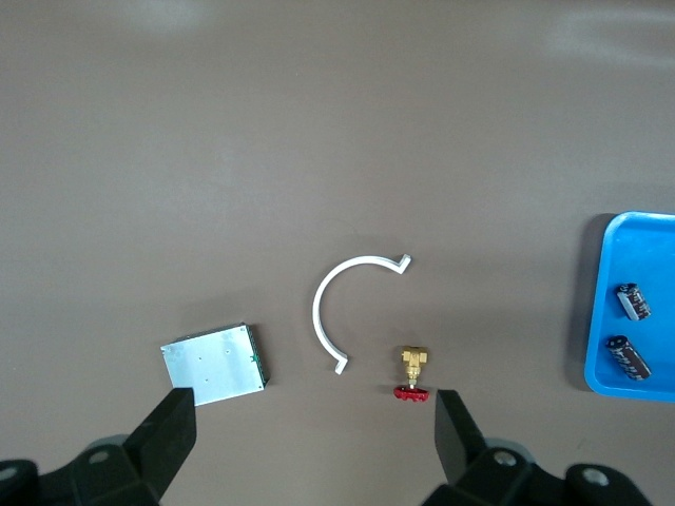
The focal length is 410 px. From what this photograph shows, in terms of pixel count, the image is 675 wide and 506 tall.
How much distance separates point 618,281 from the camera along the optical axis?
1.939ft

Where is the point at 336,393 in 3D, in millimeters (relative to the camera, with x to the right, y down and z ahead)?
(-6, 208, 622)

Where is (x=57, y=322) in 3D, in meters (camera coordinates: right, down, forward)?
(-0.439, 0.100, 0.628)

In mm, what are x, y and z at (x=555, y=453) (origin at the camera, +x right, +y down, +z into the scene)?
(327, 300, 619)

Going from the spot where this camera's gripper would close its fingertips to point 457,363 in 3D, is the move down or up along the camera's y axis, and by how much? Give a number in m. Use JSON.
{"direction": "down", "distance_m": 0.096}

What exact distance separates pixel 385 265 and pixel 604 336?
0.344m

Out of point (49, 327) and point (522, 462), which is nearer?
point (522, 462)

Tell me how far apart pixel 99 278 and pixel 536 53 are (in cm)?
72.0

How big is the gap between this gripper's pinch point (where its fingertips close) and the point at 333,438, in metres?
0.512

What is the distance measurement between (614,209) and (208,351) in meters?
0.619

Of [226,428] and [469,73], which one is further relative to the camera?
[226,428]

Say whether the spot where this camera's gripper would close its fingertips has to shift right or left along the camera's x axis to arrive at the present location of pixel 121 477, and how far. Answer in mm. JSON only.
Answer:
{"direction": "left", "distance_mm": 42}

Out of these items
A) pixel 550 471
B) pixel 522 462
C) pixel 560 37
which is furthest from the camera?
pixel 550 471

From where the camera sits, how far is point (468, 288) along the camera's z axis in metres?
0.601

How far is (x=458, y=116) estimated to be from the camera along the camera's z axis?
58.1cm

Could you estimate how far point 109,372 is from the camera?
0.632m

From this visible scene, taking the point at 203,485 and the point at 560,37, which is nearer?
the point at 560,37

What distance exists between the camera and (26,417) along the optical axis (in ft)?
2.109

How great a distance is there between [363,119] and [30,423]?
701mm

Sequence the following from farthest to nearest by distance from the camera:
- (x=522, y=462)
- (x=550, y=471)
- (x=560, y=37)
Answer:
(x=550, y=471) → (x=560, y=37) → (x=522, y=462)

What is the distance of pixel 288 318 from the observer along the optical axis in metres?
0.614

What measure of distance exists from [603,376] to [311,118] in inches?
22.35

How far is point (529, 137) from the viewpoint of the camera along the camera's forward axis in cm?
58.0

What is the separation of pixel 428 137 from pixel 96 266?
53.2 cm

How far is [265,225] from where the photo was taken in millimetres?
603

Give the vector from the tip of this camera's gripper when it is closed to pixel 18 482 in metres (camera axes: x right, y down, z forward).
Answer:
(-0.064, -0.010, -0.070)

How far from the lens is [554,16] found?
1.856ft
